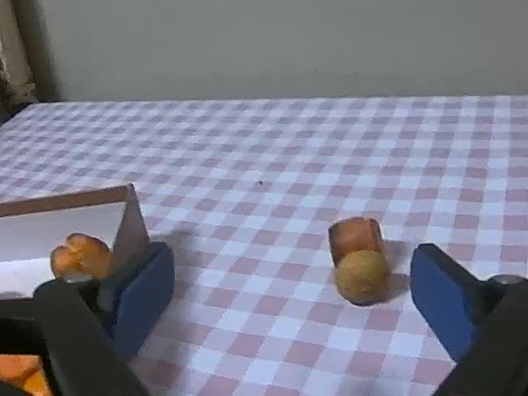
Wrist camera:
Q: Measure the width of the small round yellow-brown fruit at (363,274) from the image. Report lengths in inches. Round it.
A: About 1 in
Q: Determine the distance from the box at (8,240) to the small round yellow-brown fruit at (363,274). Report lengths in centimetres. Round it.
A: About 23 cm
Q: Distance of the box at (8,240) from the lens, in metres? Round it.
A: About 0.33 m
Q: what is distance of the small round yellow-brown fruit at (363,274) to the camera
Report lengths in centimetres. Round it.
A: About 25 cm
